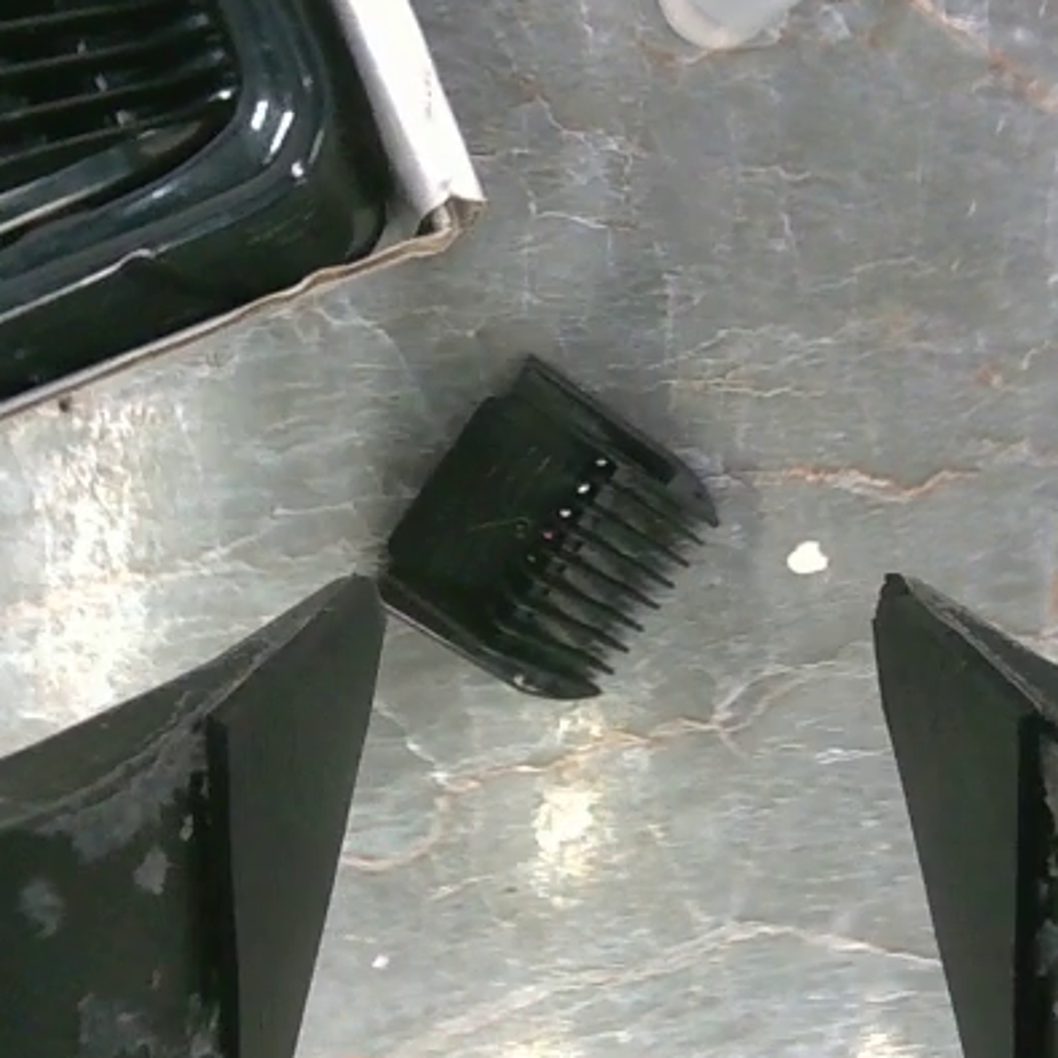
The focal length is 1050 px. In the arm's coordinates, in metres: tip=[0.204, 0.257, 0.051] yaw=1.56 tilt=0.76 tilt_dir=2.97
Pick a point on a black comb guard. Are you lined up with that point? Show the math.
Black comb guard: pixel (553, 523)
Going straight down, the gripper lands at: (599, 555)
Gap right in the image ≈ -0.008 m
Gap up in the image ≈ 0.006 m
Image right, in the arm's axes = (cos(yaw), sin(yaw)) = (cos(1.56), sin(1.56)) = (0.011, 1.000)
Image up, in the arm's axes = (-sin(yaw), cos(yaw)) = (-1.000, 0.011)
Move = gap right * image right + gap up * image up = -0.008 * (0.011, 1.000) + 0.006 * (-1.000, 0.011) = (-0.006, -0.008) m
New position = tip + move = (0.204, 0.257) + (-0.006, -0.008) = (0.198, 0.249) m
Distance to move = sqrt((-0.006)^2 + (-0.008)^2) = 0.010 m
Lined up (within 0.02 m)? 0.010 < 0.02, so yes
